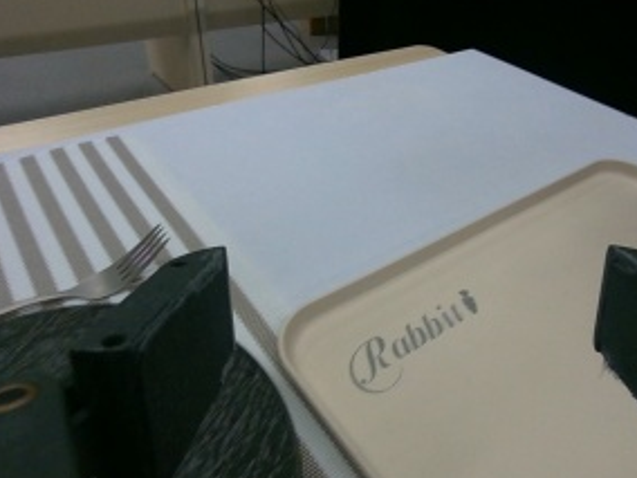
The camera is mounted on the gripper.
the cream tray located at (541, 288) observed depth - 12 in
depth at the fork located at (113, 274) - 13 in
nearer to lens (the surface at (180, 236) / the surface at (537, 393)) - The surface at (537, 393)
